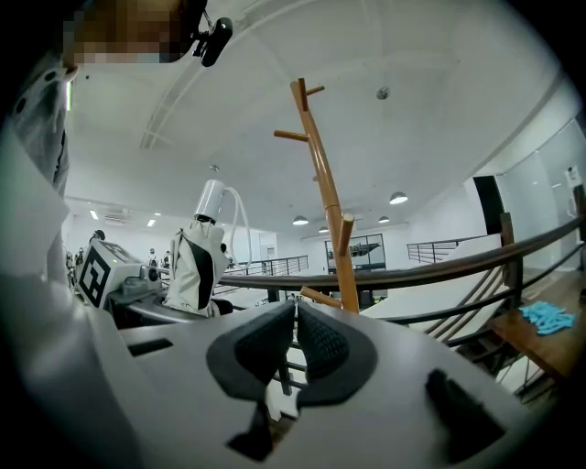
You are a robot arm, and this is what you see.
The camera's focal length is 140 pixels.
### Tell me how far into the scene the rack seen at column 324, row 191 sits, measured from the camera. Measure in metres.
Approximately 0.27 m

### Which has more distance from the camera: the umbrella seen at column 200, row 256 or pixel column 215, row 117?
Pixel column 215, row 117

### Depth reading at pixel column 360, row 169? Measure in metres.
Approximately 3.66 m

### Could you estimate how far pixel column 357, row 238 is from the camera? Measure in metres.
Approximately 6.62 m

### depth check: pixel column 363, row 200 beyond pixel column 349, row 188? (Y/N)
Y

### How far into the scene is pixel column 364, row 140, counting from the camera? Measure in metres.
Approximately 2.69 m

